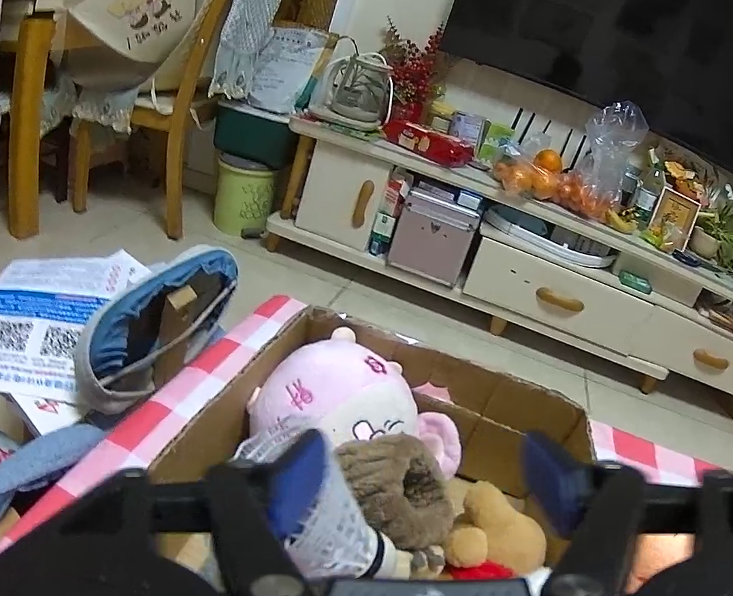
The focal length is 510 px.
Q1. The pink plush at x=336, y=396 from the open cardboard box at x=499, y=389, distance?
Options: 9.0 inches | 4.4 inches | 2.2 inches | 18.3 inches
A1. 4.4 inches

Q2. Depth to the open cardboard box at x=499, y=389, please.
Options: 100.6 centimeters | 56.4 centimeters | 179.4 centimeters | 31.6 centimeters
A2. 31.6 centimeters

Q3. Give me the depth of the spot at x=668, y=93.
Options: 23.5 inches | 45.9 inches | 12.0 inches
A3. 45.9 inches

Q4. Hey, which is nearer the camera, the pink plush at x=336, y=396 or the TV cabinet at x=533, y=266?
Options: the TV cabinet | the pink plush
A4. the pink plush

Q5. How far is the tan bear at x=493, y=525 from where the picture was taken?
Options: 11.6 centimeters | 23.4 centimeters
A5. 23.4 centimeters

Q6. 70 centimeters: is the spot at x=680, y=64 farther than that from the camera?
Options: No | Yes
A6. Yes

